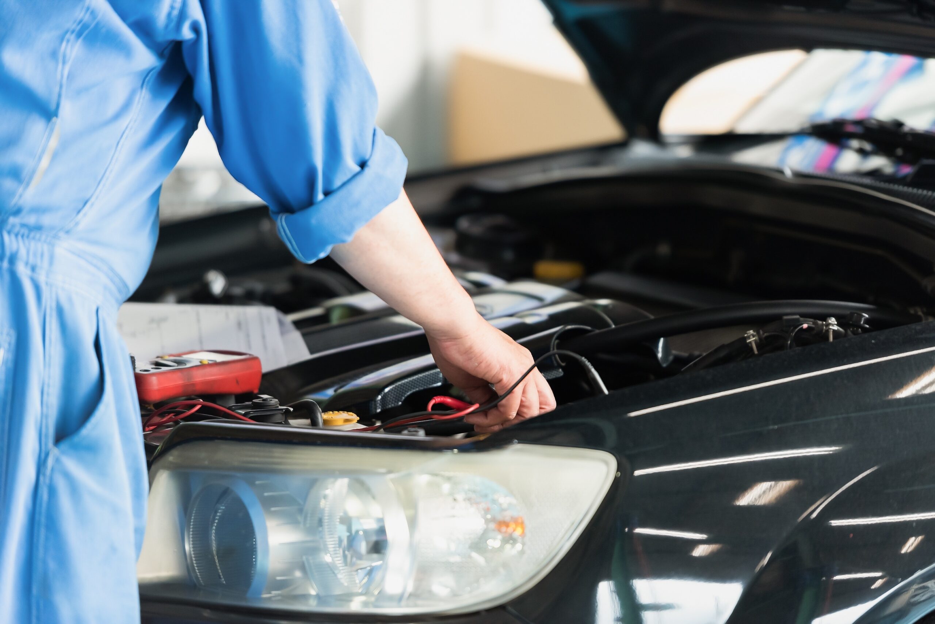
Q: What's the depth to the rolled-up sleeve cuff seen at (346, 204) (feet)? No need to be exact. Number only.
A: 4
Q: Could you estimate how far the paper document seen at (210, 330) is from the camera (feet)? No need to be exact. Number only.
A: 6
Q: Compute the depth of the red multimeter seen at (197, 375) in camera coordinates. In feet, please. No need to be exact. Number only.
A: 5
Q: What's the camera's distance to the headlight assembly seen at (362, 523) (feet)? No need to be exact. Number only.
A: 4
